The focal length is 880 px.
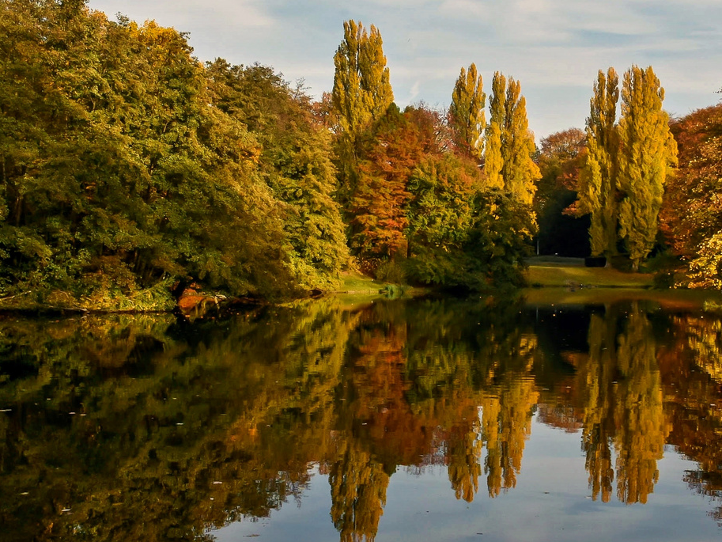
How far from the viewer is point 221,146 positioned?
31167 millimetres

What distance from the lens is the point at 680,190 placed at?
134 feet

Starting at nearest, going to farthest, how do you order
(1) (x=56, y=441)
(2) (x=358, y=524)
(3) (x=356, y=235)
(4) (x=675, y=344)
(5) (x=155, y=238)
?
1. (2) (x=358, y=524)
2. (1) (x=56, y=441)
3. (4) (x=675, y=344)
4. (5) (x=155, y=238)
5. (3) (x=356, y=235)

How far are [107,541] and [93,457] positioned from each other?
100.0 inches

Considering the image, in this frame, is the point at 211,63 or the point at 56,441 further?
the point at 211,63

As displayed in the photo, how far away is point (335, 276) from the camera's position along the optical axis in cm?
4166

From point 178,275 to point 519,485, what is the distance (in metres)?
24.5

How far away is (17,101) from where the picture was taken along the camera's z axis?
26.8 meters

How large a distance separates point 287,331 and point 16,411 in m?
13.7

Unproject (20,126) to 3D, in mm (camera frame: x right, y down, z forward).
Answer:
(-10533, -4439, 26846)

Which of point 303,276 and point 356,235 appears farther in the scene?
point 356,235

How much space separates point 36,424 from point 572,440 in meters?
6.39

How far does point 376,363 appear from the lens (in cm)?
1733

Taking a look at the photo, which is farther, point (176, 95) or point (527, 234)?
point (527, 234)

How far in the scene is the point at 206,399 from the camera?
12.5m

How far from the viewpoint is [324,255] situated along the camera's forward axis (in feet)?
134

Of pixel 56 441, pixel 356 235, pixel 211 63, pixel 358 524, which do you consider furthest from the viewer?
pixel 356 235

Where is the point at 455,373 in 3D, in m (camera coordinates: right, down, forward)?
(1.71, 1.87, 15.90)

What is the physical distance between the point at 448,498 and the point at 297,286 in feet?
100

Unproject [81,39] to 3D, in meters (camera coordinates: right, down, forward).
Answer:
(-9.13, -7.54, 28.51)

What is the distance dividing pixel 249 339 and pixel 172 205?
9.18 metres

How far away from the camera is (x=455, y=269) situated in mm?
51426

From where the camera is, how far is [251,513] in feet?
23.7
